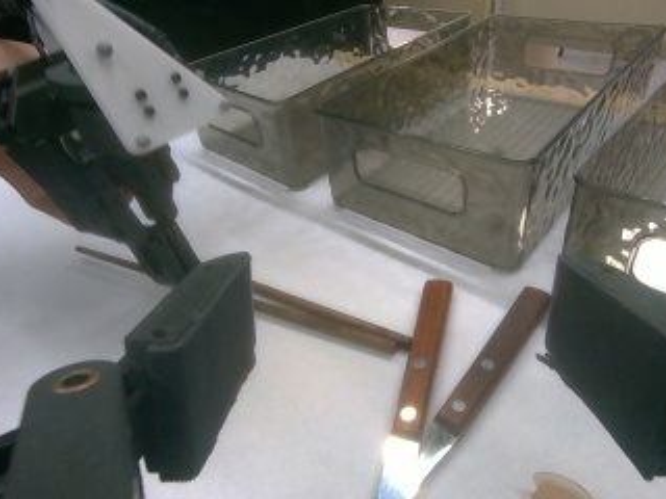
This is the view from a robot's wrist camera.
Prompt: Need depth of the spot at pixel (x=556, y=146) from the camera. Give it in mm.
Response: 236 millimetres

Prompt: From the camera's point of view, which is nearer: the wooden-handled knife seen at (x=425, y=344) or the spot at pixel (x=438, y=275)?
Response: the wooden-handled knife seen at (x=425, y=344)

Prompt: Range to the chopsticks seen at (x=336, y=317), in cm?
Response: 25.8 centimetres

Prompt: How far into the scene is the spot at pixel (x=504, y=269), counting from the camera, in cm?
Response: 26.6 centimetres

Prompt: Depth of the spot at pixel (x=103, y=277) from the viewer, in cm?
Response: 32.2 centimetres

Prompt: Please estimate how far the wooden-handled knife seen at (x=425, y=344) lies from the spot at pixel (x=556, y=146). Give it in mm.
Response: 127 millimetres

